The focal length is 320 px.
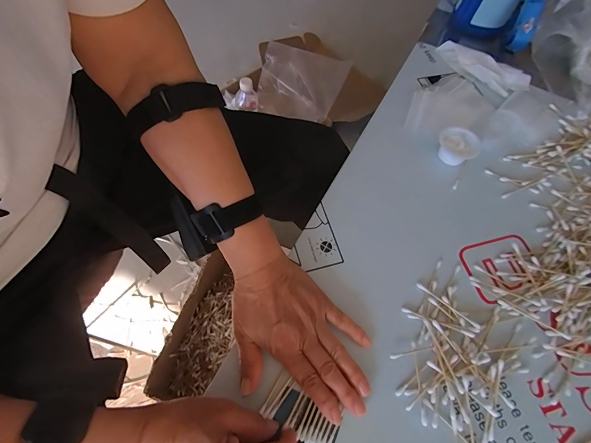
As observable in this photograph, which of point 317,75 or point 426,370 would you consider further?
point 317,75

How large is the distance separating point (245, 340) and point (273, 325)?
0.104ft

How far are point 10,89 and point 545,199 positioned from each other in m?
0.536

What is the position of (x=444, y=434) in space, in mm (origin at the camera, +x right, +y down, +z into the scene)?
(138, 198, 296)

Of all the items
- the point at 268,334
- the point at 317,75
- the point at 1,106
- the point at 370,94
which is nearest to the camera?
the point at 1,106

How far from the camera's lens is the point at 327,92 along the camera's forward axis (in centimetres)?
95.5

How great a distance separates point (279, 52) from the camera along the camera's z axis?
1018 millimetres

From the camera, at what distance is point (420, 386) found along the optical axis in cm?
31.1

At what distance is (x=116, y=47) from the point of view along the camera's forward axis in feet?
0.747

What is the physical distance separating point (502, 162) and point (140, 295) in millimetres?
779

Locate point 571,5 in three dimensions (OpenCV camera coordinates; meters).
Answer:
(0.401, -0.314, 0.466)

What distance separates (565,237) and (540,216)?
3.4 cm

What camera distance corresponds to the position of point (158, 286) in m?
0.781

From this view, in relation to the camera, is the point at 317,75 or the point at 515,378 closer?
the point at 515,378

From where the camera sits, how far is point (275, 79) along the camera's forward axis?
1.025m

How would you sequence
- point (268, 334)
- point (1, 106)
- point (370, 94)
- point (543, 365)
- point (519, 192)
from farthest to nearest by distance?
point (370, 94), point (519, 192), point (543, 365), point (268, 334), point (1, 106)

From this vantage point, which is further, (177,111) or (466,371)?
(466,371)

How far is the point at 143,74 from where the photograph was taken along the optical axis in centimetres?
24.9

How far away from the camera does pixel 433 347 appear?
12.88 inches

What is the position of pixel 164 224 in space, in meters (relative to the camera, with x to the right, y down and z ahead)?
(-0.149, 0.004, 0.364)

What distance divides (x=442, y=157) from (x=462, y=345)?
0.241 metres

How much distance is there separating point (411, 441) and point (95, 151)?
405 millimetres

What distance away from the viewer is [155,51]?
0.796 feet
